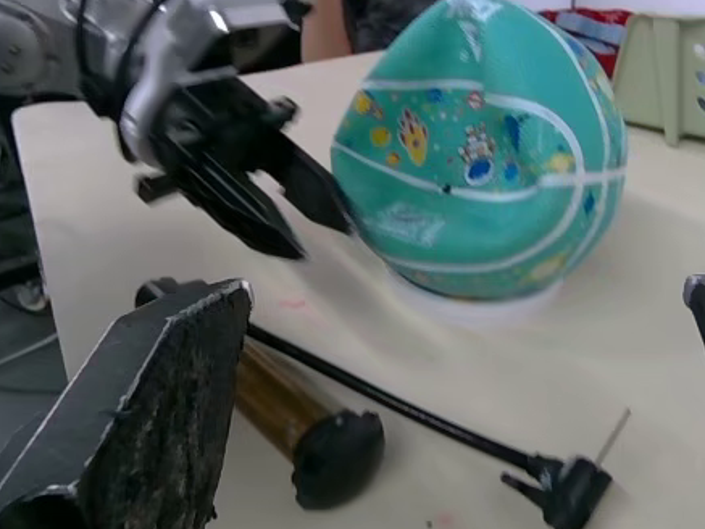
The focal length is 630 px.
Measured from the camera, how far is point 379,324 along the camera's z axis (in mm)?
375

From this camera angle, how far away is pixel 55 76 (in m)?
0.365

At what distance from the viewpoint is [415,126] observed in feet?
1.262

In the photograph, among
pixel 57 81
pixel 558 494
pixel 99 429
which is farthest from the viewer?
pixel 57 81

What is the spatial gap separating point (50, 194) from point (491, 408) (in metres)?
0.429

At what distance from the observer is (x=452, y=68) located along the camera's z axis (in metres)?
0.367

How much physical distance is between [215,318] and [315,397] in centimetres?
21.2

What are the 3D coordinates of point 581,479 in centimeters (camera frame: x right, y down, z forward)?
(9.2, 8.7, 24.7)

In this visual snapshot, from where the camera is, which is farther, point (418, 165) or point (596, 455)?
point (418, 165)

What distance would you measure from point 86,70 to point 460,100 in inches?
8.20

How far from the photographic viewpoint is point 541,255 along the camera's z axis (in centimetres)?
31.1

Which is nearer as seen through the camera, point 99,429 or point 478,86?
point 99,429

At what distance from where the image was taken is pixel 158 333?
76mm

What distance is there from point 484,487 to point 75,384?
23.6 centimetres

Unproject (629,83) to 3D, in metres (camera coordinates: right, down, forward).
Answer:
(0.260, -0.170, 0.569)

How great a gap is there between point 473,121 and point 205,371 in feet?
1.014

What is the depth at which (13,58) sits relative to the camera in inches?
13.91

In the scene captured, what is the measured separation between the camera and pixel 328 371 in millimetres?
339

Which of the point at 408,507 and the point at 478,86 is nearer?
the point at 408,507

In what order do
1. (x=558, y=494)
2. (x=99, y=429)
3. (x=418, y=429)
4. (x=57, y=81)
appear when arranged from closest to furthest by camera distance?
(x=99, y=429) → (x=558, y=494) → (x=418, y=429) → (x=57, y=81)

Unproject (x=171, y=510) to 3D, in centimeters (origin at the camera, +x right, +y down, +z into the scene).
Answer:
(-2.0, 2.8, 7.3)

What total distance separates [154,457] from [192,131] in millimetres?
271

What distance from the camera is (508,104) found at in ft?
1.027
